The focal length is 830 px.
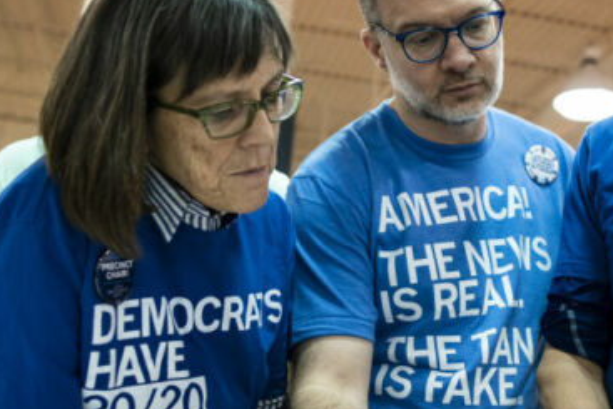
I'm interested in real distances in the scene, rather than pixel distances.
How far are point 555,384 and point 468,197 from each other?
1.33ft

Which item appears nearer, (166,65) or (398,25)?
(166,65)

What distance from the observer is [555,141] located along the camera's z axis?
176 centimetres

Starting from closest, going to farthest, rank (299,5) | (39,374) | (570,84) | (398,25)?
1. (39,374)
2. (398,25)
3. (570,84)
4. (299,5)

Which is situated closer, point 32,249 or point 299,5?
point 32,249

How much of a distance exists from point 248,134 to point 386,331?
45 centimetres

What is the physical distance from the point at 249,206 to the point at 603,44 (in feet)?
25.0

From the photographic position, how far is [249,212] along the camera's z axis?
134 centimetres

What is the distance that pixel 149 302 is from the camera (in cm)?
122

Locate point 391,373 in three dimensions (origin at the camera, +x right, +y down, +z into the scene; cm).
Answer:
(15, 30, 144)

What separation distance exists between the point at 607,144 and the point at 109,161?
2.75 ft

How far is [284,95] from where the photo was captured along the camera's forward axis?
1358mm

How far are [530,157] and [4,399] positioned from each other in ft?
3.46

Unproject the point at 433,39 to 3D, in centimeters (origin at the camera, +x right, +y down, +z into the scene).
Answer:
(25, -32, 159)

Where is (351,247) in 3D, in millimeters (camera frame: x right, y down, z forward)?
(82, 78, 1487)

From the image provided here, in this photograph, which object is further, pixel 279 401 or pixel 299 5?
pixel 299 5

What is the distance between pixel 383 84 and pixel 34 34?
12.4ft

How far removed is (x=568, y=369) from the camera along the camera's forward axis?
1307 millimetres

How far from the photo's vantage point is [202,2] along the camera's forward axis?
50.3 inches

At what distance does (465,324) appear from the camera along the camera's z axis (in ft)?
4.77

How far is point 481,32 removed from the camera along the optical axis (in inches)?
62.5

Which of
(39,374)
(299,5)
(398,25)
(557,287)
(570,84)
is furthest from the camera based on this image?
(299,5)

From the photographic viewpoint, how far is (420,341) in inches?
57.0
